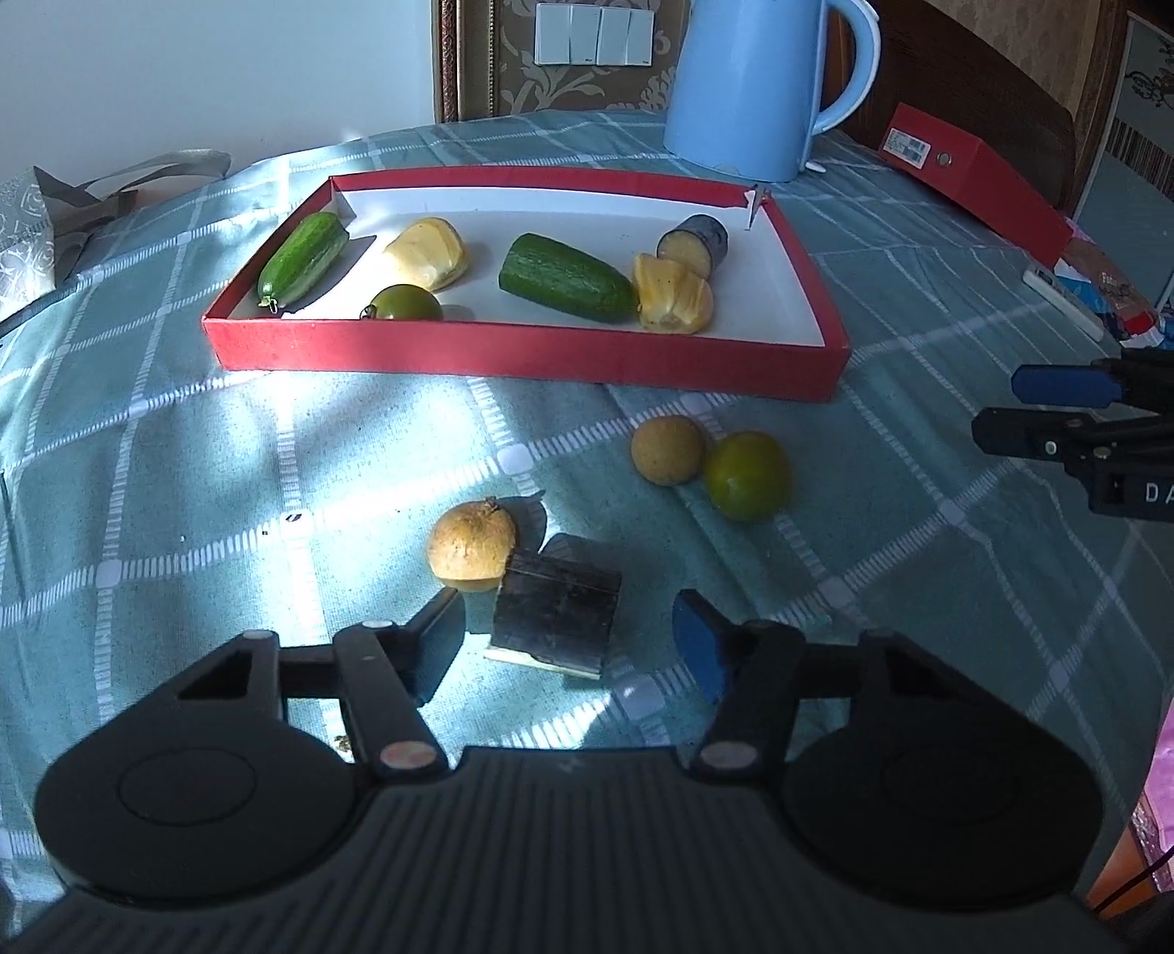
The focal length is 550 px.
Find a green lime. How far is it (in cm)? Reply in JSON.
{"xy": [748, 472], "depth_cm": 18.8}
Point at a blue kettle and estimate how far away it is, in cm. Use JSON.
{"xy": [743, 104], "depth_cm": 41.4}
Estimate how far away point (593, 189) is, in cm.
34.7
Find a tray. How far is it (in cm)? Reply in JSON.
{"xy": [784, 310], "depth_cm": 29.3}
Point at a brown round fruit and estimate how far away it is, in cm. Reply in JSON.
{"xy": [666, 445], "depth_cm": 20.0}
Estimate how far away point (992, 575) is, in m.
0.191
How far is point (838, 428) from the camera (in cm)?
24.4
